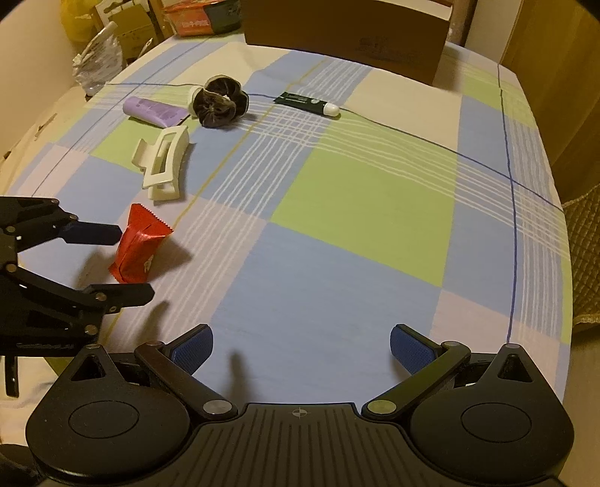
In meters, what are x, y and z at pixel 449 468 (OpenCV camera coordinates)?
(0.028, 0.038, 0.035)

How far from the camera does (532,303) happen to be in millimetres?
185

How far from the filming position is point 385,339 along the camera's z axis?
0.18m

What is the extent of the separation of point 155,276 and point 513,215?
34.6cm

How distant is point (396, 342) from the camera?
12.8 cm

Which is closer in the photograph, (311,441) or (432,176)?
(311,441)

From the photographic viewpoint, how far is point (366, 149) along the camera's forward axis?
0.26m

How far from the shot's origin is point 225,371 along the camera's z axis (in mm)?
176

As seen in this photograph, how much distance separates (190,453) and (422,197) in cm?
25.4

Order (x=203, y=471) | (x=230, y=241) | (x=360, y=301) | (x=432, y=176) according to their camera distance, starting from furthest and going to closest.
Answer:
(x=432, y=176) → (x=230, y=241) → (x=360, y=301) → (x=203, y=471)

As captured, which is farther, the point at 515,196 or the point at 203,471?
the point at 515,196

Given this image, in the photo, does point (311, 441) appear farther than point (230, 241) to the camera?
No

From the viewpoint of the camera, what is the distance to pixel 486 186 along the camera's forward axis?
24.3 centimetres

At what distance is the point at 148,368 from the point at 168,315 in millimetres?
133

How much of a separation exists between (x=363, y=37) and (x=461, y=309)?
15.31 inches

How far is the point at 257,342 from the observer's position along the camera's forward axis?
0.607 feet

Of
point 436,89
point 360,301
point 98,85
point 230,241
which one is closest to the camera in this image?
point 360,301

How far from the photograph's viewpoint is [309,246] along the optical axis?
216 millimetres

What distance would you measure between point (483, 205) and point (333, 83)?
25.0cm

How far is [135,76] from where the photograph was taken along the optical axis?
0.38m

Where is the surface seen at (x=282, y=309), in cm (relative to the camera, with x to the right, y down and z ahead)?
(-1.2, 3.5, 19.5)

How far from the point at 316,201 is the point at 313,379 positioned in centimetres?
14.3

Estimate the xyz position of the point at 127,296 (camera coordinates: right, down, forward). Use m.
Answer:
(-0.115, 0.025, 0.162)
